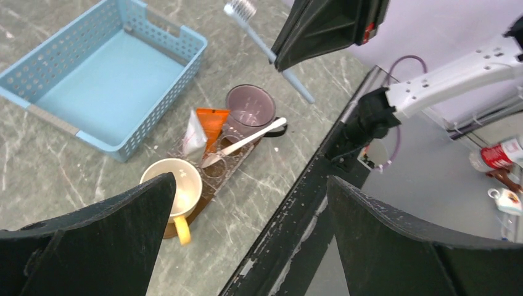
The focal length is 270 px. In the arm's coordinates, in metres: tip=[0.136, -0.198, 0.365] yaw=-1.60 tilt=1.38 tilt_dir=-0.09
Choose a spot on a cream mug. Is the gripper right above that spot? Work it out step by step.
Cream mug: at (179, 215)
Where the gripper would land: (195, 252)
Error right in the picture ≈ -0.036 m
Error up in the picture ≈ 0.030 m
Picture right, in the arm's axes = (cos(yaw), sin(yaw)) = (cos(-1.60), sin(-1.60)) = (-0.029, -1.000)
Picture up, in the arm's axes = (-sin(yaw), cos(yaw)) = (1.000, -0.029)
Move = error right · picture right + error up · picture up = -0.036 · (-0.029, -1.000) + 0.030 · (1.000, -0.029) = (0.031, 0.035) m
Target = tip + move = (0.136, -0.198) + (0.031, 0.035) = (0.167, -0.163) m
Distance to move = √(0.031² + 0.035²) = 0.047 m
Lined up (within 0.02 m)? 0.047 ≥ 0.02, so no
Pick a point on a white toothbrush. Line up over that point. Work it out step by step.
White toothbrush: at (280, 121)
Where the gripper would land: (195, 252)
Error right in the picture ≈ 0.089 m
Error up in the picture ≈ 0.169 m
Picture right, in the arm's axes = (cos(yaw), sin(yaw)) = (cos(-1.60), sin(-1.60)) = (-0.029, -1.000)
Picture up, in the arm's axes = (-sin(yaw), cos(yaw)) = (1.000, -0.029)
Move = error right · picture right + error up · picture up = 0.089 · (-0.029, -1.000) + 0.169 · (1.000, -0.029) = (0.166, -0.094) m
Target = tip + move = (0.136, -0.198) + (0.166, -0.094) = (0.302, -0.292) m
Distance to move = √(0.166² + (-0.094)²) = 0.191 m
Lined up before moving (within 0.02 m)? 0.191 ≥ 0.02, so no
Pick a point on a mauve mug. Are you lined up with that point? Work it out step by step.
Mauve mug: at (249, 103)
Where the gripper would land: (195, 252)
Error right in the picture ≈ 0.063 m
Error up in the picture ≈ 0.268 m
Picture right, in the arm's axes = (cos(yaw), sin(yaw)) = (cos(-1.60), sin(-1.60)) = (-0.029, -1.000)
Picture up, in the arm's axes = (-sin(yaw), cos(yaw)) = (1.000, -0.029)
Move = error right · picture right + error up · picture up = 0.063 · (-0.029, -1.000) + 0.268 · (1.000, -0.029) = (0.266, -0.071) m
Target = tip + move = (0.136, -0.198) + (0.266, -0.071) = (0.402, -0.269) m
Distance to move = √(0.266² + (-0.071)²) = 0.275 m
Lined up (within 0.02 m)? 0.275 ≥ 0.02, so no
